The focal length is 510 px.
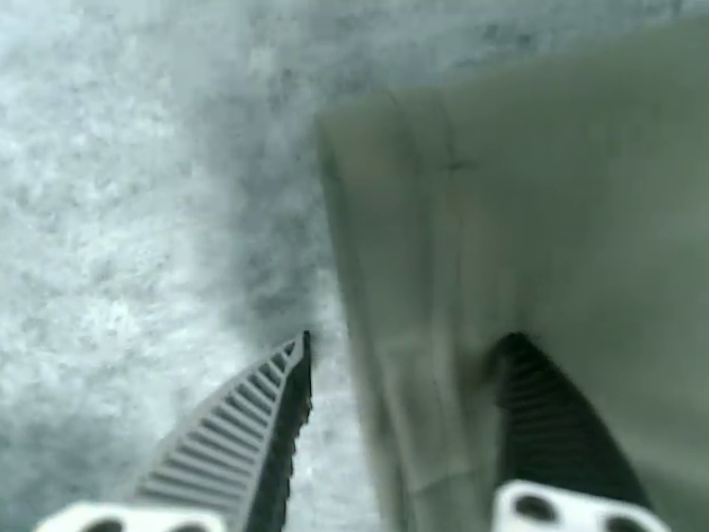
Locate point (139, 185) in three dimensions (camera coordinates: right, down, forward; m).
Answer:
(-0.041, -0.015, 0.097)

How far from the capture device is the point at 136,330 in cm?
10.9

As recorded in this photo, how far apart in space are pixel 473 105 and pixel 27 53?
0.078m

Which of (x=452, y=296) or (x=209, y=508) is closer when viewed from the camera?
(x=209, y=508)

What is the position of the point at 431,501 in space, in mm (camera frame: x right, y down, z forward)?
(18, 56, 121)

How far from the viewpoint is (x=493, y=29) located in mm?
89

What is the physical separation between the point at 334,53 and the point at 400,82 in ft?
0.042

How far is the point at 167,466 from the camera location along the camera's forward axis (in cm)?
8.8

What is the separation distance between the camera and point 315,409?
4.73 inches

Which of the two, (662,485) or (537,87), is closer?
(537,87)

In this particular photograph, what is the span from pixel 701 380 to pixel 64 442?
14.5cm

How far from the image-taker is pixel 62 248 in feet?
0.332

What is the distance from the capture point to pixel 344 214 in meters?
0.101

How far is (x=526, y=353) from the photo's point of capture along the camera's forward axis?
0.103 metres

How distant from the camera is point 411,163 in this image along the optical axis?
0.092m

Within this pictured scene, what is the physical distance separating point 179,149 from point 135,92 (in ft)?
0.039

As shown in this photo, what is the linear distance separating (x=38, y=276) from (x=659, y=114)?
12.4 cm

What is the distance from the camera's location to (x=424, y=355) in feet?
0.350

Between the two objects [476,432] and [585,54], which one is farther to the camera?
[476,432]

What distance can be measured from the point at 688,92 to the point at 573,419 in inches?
2.52

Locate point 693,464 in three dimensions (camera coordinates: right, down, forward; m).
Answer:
(0.076, 0.045, 0.114)
